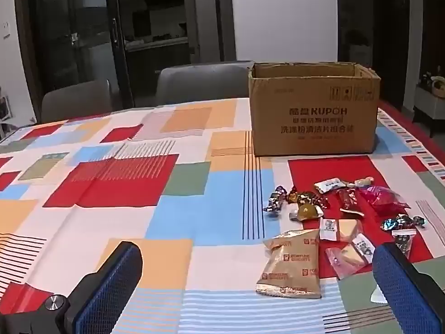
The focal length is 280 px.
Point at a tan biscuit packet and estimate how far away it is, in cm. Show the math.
Position in the image: (289, 263)
Opposite edges: (265, 265), (318, 263)
Span in the image = sqrt((318 - 265)^2 + (265 - 263)^2) = 53 px
True span ≈ 5.5 cm
Distance = focal length * true span / span in the image = 280 * 5.5 / 53 = 29.1 cm
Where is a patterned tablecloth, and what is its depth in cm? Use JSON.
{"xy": [32, 219], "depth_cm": 37.9}
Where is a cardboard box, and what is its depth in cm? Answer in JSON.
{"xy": [314, 109], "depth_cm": 47.2}
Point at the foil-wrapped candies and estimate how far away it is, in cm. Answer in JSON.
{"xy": [292, 200], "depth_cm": 40.2}
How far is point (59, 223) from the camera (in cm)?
37.1
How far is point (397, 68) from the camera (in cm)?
272.9
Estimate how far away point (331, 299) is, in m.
0.260
